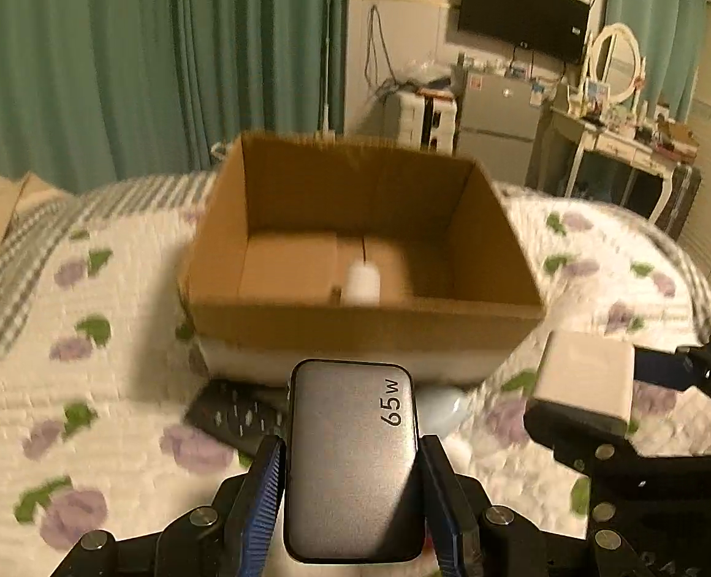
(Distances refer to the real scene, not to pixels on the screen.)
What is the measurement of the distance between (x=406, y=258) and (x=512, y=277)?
13.5cm

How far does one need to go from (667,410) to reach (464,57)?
189.1cm

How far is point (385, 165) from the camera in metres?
0.33

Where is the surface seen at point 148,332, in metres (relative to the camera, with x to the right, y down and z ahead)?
(-0.176, 0.032, 0.285)

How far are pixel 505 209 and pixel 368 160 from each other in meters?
0.13

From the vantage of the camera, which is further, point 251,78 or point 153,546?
point 251,78

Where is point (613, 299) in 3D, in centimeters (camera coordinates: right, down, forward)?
(25.5, 0.0, 31.2)

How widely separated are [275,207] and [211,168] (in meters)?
1.32

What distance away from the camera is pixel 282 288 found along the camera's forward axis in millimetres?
333

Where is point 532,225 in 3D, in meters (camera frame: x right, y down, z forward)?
(0.228, -0.088, 0.449)

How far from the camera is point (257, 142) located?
0.30 metres

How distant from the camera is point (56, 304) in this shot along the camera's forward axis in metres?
0.29

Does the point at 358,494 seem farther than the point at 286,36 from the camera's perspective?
No

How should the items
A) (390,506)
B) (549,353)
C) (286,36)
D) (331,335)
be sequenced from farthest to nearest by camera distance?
(286,36), (331,335), (549,353), (390,506)

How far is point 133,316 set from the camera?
296 mm

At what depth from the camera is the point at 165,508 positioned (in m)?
0.16

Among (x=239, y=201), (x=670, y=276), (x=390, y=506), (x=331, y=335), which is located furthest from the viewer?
(x=670, y=276)

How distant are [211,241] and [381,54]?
76.54 inches

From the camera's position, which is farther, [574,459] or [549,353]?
[549,353]

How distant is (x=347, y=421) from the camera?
108 mm

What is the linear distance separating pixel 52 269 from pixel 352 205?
0.34 metres

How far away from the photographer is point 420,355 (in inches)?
8.98

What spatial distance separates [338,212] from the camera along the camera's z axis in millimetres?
370
